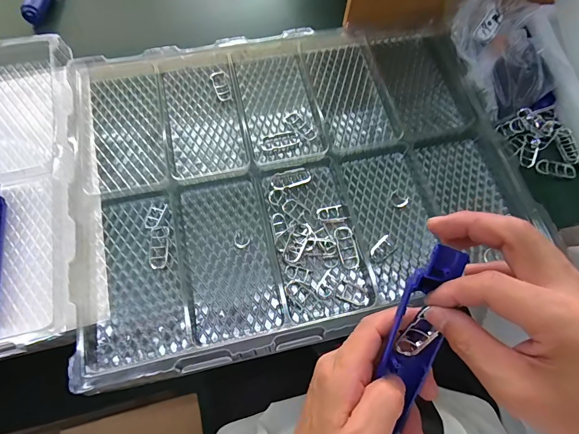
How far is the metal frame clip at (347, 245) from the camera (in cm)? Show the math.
Opposite edges: (341, 226), (352, 269)
Real span ≈ 5.4 cm
Apparent span = √((352 - 341)² + (269 - 226)²) = 44 px
Focal length ≈ 350 px
Depth = focal length × real span / apparent span = 350 × 5.4 / 44 = 43.0 cm
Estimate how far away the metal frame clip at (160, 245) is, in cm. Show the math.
Opposite edges: (159, 226), (158, 269)
Real span ≈ 5.1 cm
Apparent span = √((159 - 158)² + (269 - 226)²) = 43 px
Depth = focal length × real span / apparent span = 350 × 5.1 / 43 = 41.5 cm
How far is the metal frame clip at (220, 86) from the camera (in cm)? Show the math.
Opposite edges: (215, 71), (227, 101)
Real span ≈ 4.7 cm
Apparent span = √((227 - 215)² + (101 - 71)²) = 32 px
Depth = focal length × real span / apparent span = 350 × 4.7 / 32 = 51.4 cm
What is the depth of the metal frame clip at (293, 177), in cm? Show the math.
Opposite edges: (270, 184), (310, 175)
Real span ≈ 5.5 cm
Apparent span = √((310 - 270)² + (184 - 175)²) = 41 px
Depth = focal length × real span / apparent span = 350 × 5.5 / 41 = 47.0 cm
